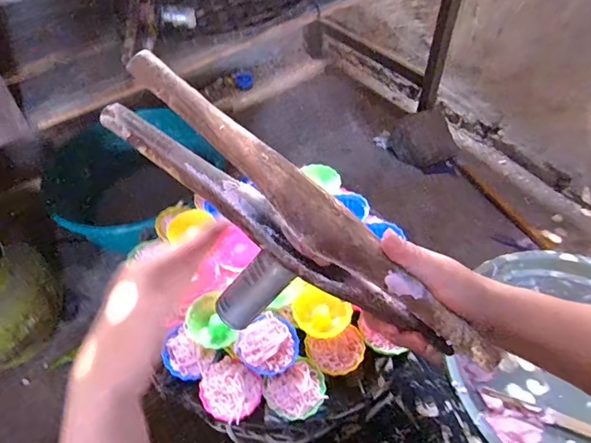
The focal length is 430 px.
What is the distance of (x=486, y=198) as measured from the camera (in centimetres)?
110.6

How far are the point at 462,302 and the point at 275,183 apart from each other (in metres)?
0.162

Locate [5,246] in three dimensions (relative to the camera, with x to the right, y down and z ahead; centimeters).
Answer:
(-55.6, 4.7, 79.8)

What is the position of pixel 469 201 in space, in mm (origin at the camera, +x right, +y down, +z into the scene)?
(429, -50, 1115)

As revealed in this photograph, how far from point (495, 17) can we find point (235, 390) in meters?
1.060

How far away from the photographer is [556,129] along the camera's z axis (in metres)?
1.069

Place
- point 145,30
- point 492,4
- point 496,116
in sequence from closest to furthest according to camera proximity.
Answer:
point 145,30 → point 492,4 → point 496,116

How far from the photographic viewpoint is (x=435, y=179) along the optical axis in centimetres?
116.0

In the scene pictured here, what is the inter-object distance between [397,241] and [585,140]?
37.26 inches

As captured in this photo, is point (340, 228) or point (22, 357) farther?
point (22, 357)

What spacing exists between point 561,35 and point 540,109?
19.1cm

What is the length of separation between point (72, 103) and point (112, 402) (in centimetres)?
58.5

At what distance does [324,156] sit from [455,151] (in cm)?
36.5

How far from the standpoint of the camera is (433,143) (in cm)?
121.5

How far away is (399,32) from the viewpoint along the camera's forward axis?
132.8 centimetres

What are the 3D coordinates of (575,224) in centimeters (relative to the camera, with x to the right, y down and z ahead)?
(66.6, 0.6, 108.8)

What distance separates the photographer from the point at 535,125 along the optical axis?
1113mm

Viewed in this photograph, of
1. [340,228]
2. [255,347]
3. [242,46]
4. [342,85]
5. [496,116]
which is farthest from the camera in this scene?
[342,85]

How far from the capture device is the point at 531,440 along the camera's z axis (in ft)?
2.501

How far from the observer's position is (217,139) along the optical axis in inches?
11.15

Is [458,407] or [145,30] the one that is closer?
[458,407]

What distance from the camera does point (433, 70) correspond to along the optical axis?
1247 mm

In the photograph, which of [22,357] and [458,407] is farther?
[22,357]
